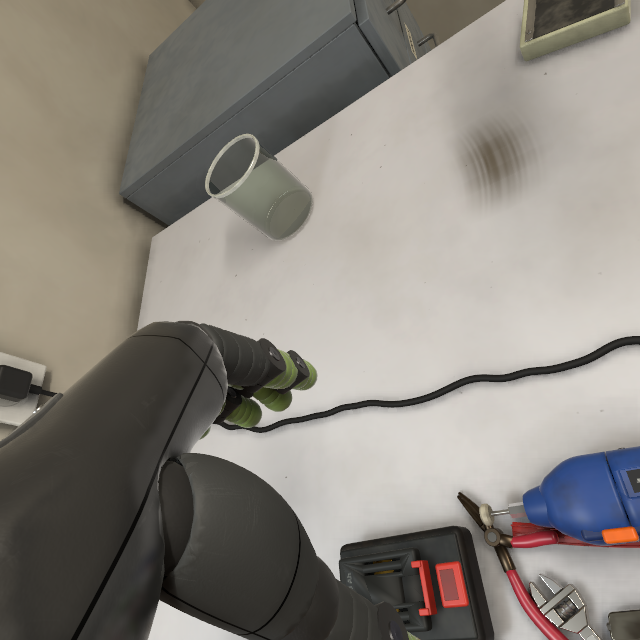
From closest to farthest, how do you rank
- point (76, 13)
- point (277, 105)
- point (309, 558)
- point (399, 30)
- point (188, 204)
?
point (309, 558)
point (277, 105)
point (399, 30)
point (188, 204)
point (76, 13)

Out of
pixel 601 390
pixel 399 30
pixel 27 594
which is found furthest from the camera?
pixel 399 30

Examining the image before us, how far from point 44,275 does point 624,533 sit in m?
0.73

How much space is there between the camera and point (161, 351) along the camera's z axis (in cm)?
11.7

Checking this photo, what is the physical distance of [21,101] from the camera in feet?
2.46

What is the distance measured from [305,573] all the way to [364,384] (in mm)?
351

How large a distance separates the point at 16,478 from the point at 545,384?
0.36 meters

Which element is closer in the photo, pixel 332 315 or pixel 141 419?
pixel 141 419

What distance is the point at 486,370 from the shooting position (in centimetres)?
38.6

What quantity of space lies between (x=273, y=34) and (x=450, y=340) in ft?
1.82

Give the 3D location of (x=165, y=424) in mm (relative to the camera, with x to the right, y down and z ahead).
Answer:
(-33, 22, 99)

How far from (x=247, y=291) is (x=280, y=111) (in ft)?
0.95

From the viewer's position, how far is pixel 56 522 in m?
0.07

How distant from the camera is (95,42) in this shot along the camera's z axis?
0.94m

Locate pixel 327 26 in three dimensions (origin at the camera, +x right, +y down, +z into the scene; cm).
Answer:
(1.0, -37.9, 60.9)

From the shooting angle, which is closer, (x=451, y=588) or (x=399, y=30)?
(x=451, y=588)

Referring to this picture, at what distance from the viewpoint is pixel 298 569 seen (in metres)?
0.10

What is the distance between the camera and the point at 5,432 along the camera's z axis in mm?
572

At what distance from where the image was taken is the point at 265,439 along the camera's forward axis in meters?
0.50

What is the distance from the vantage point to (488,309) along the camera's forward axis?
0.41 meters

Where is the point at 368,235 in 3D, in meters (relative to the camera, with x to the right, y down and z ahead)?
(0.054, -0.094, 0.526)

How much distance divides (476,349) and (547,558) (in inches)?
6.28

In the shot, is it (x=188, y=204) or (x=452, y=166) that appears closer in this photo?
(x=452, y=166)
